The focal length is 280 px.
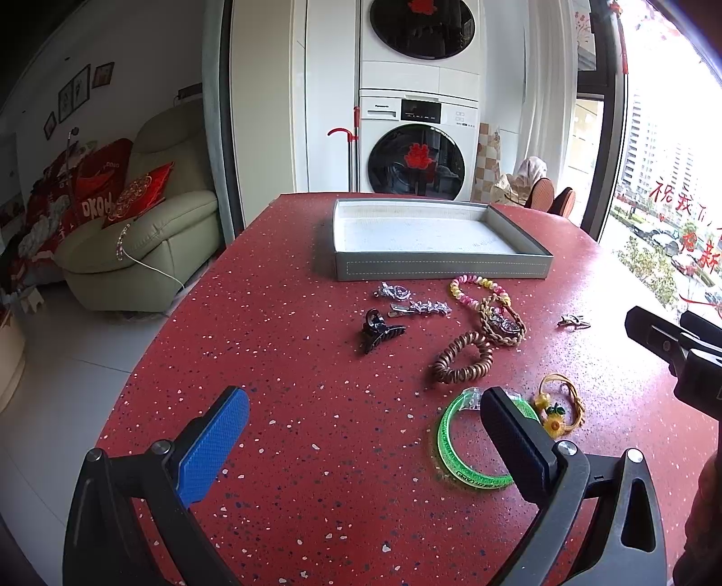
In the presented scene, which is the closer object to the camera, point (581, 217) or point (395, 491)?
point (395, 491)

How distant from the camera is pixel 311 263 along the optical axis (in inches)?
13.66

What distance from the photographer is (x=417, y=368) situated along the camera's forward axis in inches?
8.47

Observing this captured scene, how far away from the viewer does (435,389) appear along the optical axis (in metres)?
0.199

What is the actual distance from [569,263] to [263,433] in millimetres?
493

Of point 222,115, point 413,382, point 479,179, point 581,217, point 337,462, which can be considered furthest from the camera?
point 479,179

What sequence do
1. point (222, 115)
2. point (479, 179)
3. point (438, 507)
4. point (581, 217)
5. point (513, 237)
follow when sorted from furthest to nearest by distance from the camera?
point (479, 179)
point (581, 217)
point (222, 115)
point (513, 237)
point (438, 507)

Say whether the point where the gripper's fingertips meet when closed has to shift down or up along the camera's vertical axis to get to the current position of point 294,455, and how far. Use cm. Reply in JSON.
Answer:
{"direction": "down", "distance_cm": 5.9}

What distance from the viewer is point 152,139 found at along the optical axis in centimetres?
104.9

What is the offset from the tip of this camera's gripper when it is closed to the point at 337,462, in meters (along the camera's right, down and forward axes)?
(-0.016, 0.061, 0.023)

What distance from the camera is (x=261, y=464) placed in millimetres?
148

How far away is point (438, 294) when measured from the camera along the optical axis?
0.293 meters

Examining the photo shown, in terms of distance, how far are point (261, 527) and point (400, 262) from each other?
0.272 m

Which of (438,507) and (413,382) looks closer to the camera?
(438,507)

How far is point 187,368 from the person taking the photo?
207 mm

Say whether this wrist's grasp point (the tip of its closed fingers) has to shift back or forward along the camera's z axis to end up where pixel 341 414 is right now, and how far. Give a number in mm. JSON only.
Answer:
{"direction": "forward", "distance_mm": 51}

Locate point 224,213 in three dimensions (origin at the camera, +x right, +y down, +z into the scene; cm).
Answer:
(-64.2, -43.6, 111.8)

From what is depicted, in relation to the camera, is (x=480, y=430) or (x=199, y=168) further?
(x=199, y=168)

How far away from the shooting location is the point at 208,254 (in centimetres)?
114.0

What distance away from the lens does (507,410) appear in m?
0.087

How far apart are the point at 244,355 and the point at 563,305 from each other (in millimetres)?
358

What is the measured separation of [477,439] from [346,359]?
0.118 m

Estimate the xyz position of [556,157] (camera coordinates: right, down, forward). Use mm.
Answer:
(902, -711, 932)

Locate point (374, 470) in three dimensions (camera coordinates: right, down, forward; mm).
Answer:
(6, 99, 149)

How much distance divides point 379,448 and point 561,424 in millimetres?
135

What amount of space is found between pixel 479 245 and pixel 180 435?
16.35 inches

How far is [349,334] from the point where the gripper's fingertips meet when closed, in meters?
0.116
